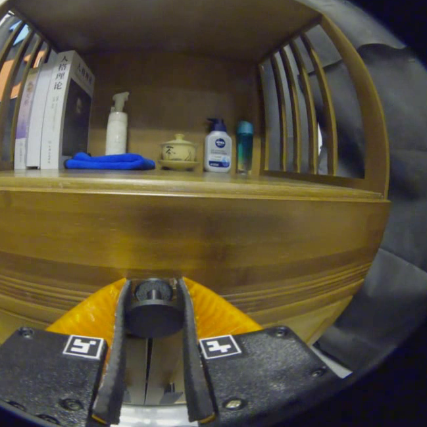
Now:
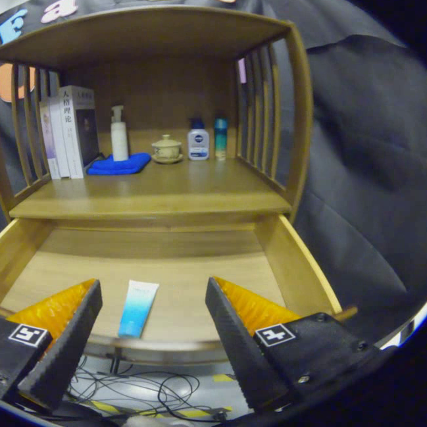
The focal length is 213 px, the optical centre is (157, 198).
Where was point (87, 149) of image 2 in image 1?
[72, 138]
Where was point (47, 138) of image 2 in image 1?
[23, 111]
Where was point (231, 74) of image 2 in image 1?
[254, 78]
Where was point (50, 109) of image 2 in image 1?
[39, 75]
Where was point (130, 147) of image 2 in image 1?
[129, 147]
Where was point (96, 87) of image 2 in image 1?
[99, 74]
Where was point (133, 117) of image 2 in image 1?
[138, 116]
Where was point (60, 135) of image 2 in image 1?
[41, 108]
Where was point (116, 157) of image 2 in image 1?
[110, 152]
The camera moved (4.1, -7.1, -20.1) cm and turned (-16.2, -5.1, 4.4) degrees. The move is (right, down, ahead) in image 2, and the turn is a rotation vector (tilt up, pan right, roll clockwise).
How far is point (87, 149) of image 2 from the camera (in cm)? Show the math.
Same point in image 1: (72, 138)
Lens distortion: too large to triangulate
Depth by eye ≈ 53.4 cm
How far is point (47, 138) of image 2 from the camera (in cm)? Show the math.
Same point in image 1: (23, 111)
Lens distortion: too large to triangulate
Depth by eye ≈ 45.8 cm
